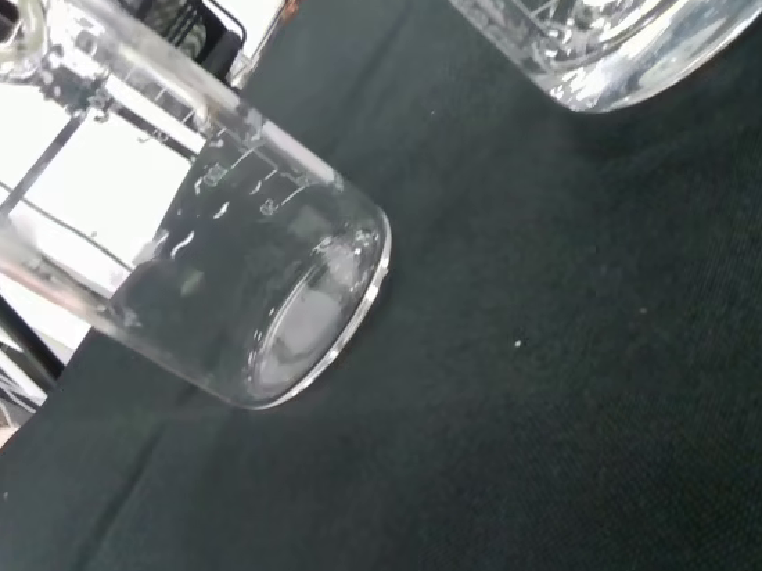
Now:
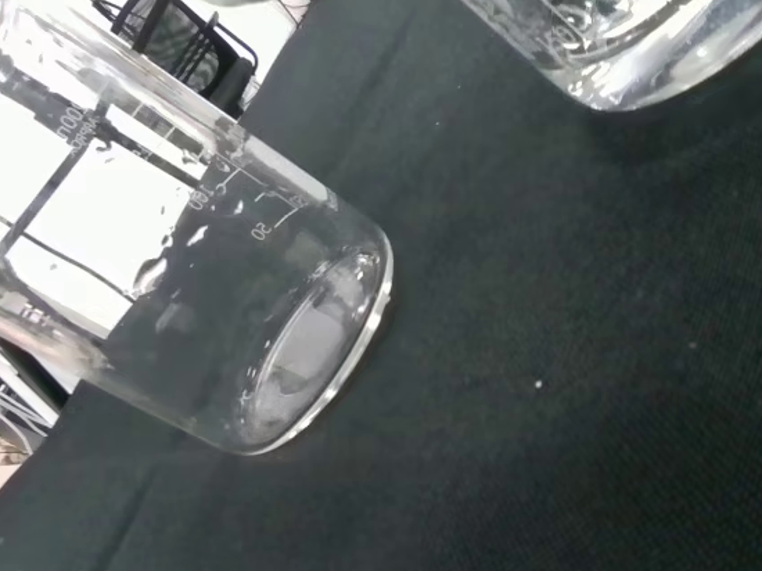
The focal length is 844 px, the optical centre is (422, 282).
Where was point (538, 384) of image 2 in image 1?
[517, 344]
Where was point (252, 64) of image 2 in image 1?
[241, 38]
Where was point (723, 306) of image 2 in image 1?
[670, 279]
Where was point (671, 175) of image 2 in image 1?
[635, 169]
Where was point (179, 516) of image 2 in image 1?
[189, 464]
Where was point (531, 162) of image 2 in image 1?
[517, 153]
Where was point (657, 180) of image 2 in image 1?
[623, 173]
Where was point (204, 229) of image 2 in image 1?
[226, 205]
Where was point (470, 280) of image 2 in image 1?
[460, 256]
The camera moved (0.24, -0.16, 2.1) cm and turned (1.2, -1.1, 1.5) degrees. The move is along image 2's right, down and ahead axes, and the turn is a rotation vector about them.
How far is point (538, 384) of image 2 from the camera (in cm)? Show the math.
Match in image 1: (517, 344)
Lens distortion: small
Without the rotation = (517, 344) rotated by (-1.2, 1.1, -1.5) degrees = (535, 359)
Shift in y = 359 - 384 = -25 px
Pixels from centre = 359 - 282 = 77 px
Depth = (focal length * move down - pixels from centre * move ahead) / shift = (844 * (-0.16) - 77 * 2.1) / (-25) = (-135.04 - 161.7) / (-25) = -296.74 / (-25) = 11.9 cm
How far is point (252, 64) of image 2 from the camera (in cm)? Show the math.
Match in image 1: (241, 38)
Lens distortion: small
Without the rotation = (241, 38) rotated by (-1.2, 1.1, -1.5) degrees = (253, 63)
Shift in x = 253 - 252 = 1 px, too small to triangulate
Depth: about 326.6 cm
